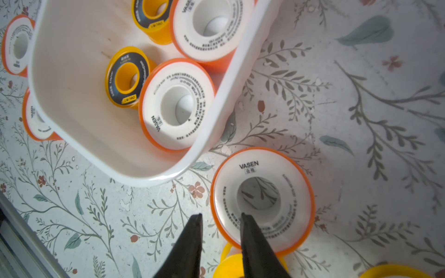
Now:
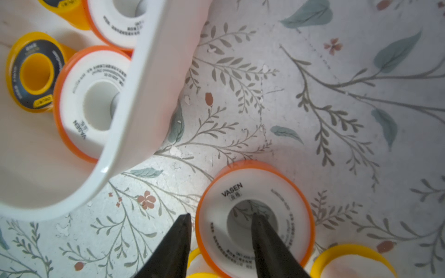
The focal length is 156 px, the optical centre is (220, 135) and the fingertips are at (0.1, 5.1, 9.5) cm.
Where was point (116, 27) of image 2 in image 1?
[193, 44]
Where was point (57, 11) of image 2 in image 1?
[146, 31]
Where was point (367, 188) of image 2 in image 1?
[426, 209]
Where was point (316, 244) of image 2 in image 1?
[361, 258]
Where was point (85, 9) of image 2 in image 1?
[171, 30]
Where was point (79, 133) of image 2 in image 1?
[155, 126]
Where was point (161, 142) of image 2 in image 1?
[216, 140]
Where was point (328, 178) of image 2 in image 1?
[379, 192]
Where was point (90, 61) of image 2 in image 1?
[170, 70]
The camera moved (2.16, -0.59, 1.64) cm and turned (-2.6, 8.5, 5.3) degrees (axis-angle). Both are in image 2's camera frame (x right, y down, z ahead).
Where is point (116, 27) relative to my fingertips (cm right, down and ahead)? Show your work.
In image 1: (193, 44)
Lens distortion: small
Corrected for the turn = (193, 44) rotated by (2.6, -8.5, -5.3) degrees = (158, 34)
Shift in x = 158 − 116 = 42 px
Pixels from centre = 158 − 220 = -62 px
Depth = (focal length × move right − pixels from centre × move ahead) / shift = (156 × 2.16 − (-62) × 1.64) / 42 = (336.96 − (-101.68)) / 42 = 438.64 / 42 = 10.4 cm
Right of the camera ≈ -6.9 cm
Down from the camera ≈ -6.7 cm
From the fingertips = (right, down, depth) − fingertips = (-6.9, -6.7, 10.4) − (0.1, 5.1, 9.5) = (-7.0, -11.8, 0.9) cm
Would closing now pinch that exact spot? no
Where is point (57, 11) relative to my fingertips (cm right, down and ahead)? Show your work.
In image 1: (146, 31)
Lens distortion: small
Corrected for the turn = (146, 31) rotated by (2.6, -8.5, -5.3) degrees = (101, 19)
Shift in x = 101 − 57 = 44 px
Pixels from centre = 101 − 220 = -119 px
Depth = (focal length × move right − pixels from centre × move ahead) / shift = (156 × 2.16 − (-119) × 1.64) / 44 = (336.96 − (-195.16)) / 44 = 532.12 / 44 = 12.1 cm
Right of the camera ≈ -12.7 cm
Down from the camera ≈ -9.0 cm
From the fingertips = (right, down, depth) − fingertips = (-12.7, -9.0, 12.1) − (0.1, 5.1, 9.5) = (-12.8, -14.1, 2.6) cm
Would closing now pinch that exact spot? no
